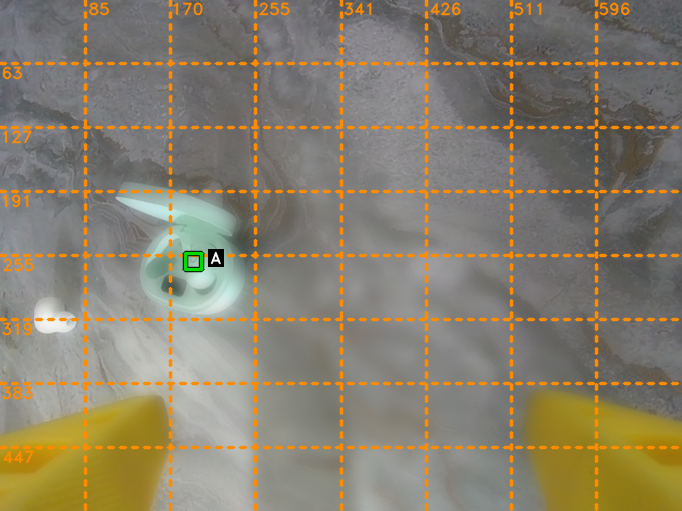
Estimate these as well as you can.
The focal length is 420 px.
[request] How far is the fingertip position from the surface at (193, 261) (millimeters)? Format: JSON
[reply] {"estimate_mm": 125}
